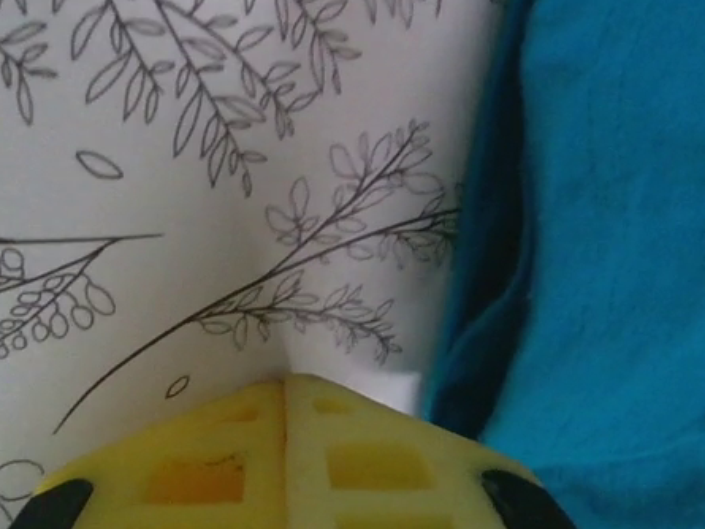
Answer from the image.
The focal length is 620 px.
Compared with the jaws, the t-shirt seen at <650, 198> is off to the right.
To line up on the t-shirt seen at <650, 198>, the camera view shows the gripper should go up.
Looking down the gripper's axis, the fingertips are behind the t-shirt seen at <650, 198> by 0.019 metres.
